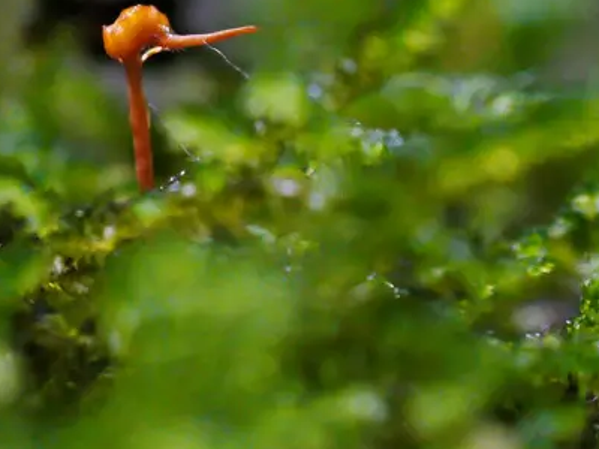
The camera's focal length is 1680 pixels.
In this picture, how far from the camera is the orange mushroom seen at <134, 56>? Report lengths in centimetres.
About 13.3 cm from the camera.
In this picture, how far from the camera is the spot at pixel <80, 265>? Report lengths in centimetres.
About 12.7 cm from the camera.
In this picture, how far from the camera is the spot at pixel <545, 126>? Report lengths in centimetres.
About 13.7 cm from the camera.
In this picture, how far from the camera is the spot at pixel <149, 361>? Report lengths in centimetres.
About 11.1 cm from the camera.
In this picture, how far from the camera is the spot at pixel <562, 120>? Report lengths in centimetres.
About 13.7 cm from the camera.
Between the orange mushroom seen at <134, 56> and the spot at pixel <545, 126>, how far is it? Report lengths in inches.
Around 1.3 in, point to point.
